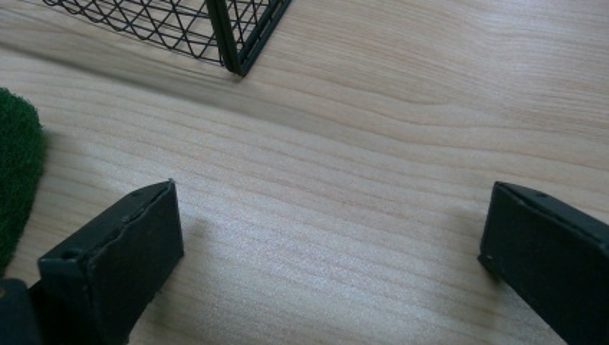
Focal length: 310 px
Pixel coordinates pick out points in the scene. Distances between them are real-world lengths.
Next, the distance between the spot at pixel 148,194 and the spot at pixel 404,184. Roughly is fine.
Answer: 8 cm
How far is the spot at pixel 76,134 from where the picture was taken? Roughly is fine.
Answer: 12 cm
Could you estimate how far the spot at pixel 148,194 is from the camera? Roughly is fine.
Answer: 7 cm
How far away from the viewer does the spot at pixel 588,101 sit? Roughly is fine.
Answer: 12 cm
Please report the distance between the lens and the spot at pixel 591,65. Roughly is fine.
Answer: 13 cm
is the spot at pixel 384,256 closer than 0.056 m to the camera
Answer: no
